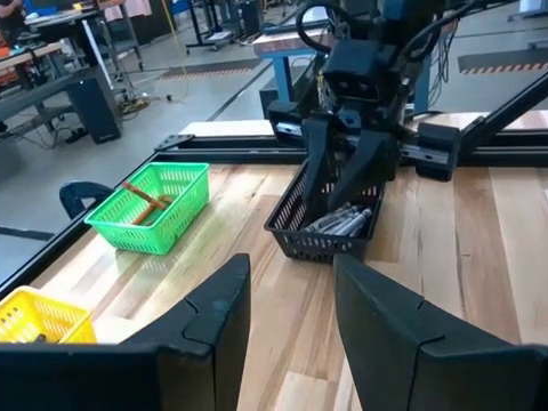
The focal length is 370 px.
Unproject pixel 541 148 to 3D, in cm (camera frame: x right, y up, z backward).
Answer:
(35.0, 7.4, -49.1)

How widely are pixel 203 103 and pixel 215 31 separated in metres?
2.53

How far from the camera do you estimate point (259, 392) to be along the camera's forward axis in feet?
0.98

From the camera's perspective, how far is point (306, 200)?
329 mm

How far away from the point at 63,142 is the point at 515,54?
432.4 cm

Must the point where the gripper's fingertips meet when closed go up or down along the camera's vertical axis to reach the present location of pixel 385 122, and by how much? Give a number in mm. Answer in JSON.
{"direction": "up", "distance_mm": 93}

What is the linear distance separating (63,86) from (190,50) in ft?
9.86

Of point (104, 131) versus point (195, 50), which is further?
point (195, 50)

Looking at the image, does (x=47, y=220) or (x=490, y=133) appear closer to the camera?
(x=490, y=133)

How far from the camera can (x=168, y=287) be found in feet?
1.38

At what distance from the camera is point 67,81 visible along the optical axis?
324.2cm

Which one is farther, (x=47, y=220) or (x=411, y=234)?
(x=47, y=220)

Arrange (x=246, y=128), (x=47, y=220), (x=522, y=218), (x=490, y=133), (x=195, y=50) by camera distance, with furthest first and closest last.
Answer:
(x=195, y=50) → (x=47, y=220) → (x=246, y=128) → (x=490, y=133) → (x=522, y=218)

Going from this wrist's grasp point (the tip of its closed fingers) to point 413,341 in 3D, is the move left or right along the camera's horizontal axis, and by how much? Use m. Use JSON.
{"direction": "right", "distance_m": 0.017}

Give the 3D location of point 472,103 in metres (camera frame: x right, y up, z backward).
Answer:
(1.404, 0.726, -2.660)

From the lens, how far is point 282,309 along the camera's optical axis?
0.36 metres

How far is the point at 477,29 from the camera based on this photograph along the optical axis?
13.886 ft

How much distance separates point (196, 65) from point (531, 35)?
153.87 inches

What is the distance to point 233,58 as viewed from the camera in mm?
5129

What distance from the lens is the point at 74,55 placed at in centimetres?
390.1

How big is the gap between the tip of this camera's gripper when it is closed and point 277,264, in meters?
0.32

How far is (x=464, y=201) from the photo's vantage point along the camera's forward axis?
0.46 metres

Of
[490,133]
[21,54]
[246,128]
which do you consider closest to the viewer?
[490,133]

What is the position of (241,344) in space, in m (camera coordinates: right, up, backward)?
(-0.007, -0.031, -0.083)

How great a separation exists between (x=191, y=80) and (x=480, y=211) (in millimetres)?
4640

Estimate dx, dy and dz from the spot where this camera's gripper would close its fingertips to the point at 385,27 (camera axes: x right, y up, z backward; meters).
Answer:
(0.087, 0.170, -0.205)

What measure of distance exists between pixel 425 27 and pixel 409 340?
0.33 m
